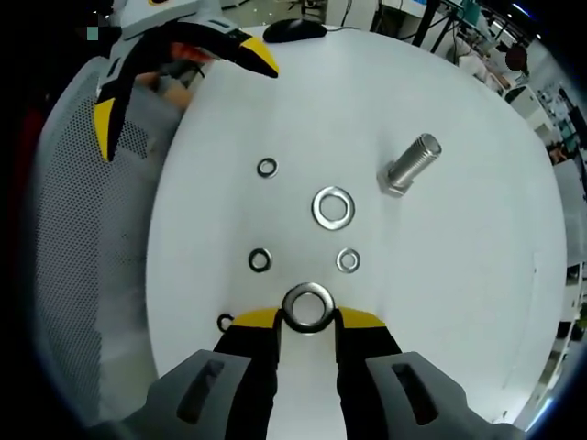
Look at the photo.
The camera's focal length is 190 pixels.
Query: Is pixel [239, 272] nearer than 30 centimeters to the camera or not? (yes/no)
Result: yes
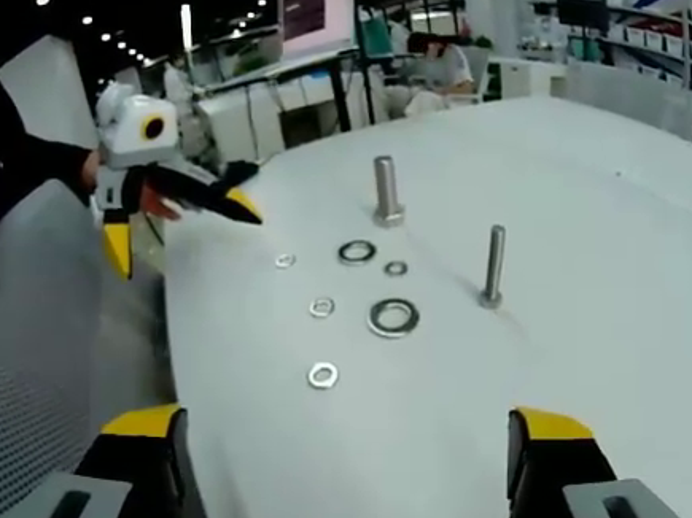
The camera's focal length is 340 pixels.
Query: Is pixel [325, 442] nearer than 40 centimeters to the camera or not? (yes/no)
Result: yes
